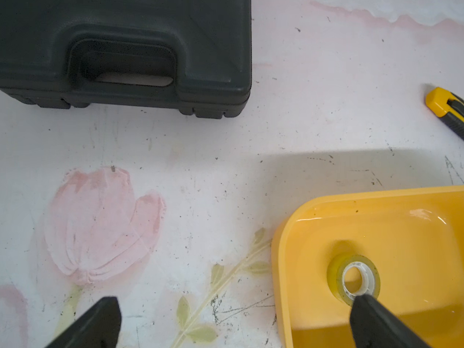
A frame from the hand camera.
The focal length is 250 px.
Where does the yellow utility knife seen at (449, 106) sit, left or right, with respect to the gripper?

right

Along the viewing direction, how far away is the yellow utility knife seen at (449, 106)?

308 mm

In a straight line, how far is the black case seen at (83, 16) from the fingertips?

251 mm

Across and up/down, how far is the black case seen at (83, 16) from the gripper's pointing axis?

133 mm left; 103 mm up

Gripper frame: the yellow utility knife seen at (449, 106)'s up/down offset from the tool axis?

16 mm up

